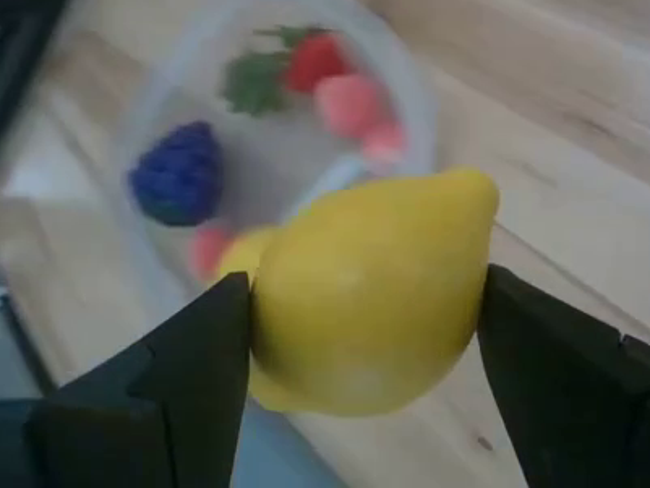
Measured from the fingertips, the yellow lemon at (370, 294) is 0.022 m away.
